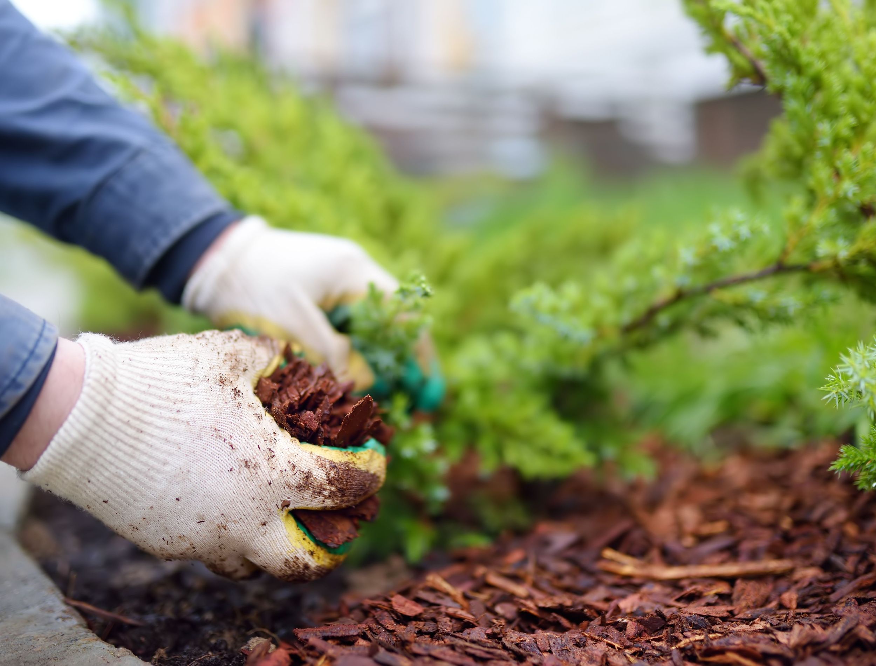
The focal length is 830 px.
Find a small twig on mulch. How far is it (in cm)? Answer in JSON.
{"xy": [693, 570], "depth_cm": 50.3}
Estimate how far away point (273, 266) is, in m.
0.545
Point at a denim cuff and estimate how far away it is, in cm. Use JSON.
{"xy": [149, 209], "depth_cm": 55.3}
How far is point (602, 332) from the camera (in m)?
0.611
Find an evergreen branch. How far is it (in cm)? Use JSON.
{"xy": [714, 286], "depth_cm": 55.3}
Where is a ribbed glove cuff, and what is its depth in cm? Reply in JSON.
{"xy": [106, 432], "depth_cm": 42.3}
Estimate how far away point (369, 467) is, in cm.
45.9
